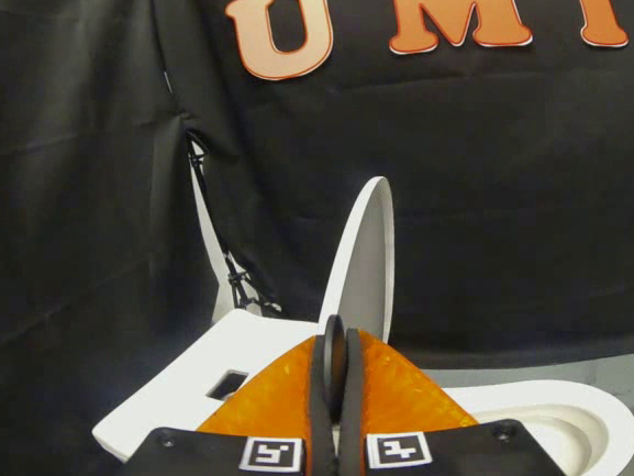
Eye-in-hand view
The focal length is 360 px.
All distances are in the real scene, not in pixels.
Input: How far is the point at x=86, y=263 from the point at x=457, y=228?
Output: approximately 102.9 centimeters
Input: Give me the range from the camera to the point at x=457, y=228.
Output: approximately 100.1 centimeters
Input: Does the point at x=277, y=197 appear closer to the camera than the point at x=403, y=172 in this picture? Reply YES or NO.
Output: NO
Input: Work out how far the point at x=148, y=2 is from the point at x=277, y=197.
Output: approximately 98.8 centimeters
